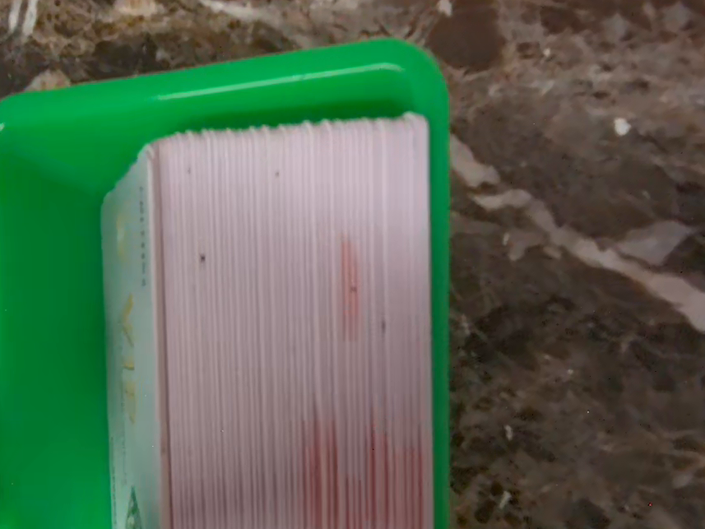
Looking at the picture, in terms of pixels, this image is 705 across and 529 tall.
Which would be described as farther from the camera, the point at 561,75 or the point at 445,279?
the point at 561,75

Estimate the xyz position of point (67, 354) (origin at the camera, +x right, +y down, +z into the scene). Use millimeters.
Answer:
(-69, 20, 124)

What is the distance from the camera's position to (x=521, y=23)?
5.56 inches

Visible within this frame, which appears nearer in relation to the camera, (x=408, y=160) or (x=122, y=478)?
(x=408, y=160)

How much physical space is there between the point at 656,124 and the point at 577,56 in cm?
2.2

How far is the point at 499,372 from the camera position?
135 millimetres

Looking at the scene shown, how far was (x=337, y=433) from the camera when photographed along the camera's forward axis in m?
0.094

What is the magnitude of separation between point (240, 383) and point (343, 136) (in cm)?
4.4

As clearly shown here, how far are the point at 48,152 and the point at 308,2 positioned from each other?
72 millimetres

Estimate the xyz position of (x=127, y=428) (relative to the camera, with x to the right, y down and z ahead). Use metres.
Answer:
(-0.052, 0.035, 0.118)

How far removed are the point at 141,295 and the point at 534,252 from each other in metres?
0.088

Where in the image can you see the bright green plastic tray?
(58, 354)

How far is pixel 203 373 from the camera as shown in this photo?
0.098 meters

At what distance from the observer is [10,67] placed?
6.10 inches

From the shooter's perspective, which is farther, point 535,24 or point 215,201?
point 535,24

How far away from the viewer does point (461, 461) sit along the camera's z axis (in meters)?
0.134

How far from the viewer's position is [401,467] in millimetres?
92

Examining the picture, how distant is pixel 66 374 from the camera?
12.3 cm
